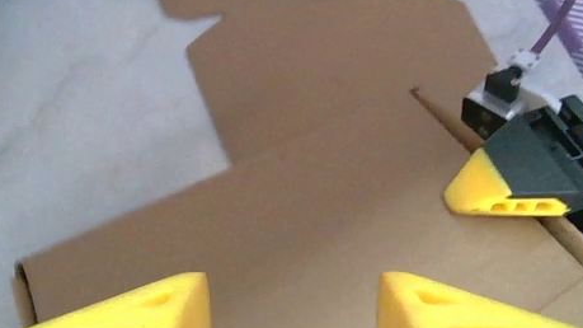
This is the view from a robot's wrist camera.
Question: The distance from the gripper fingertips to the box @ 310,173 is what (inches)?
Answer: Measured from the fingertips, the box @ 310,173 is 8.6 in away.

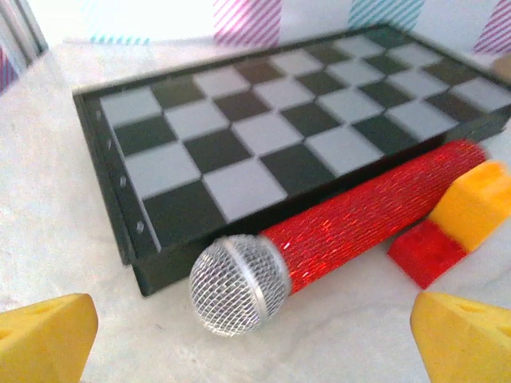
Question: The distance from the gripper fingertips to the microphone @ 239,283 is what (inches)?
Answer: Measured from the fingertips, the microphone @ 239,283 is 2.1 in away.

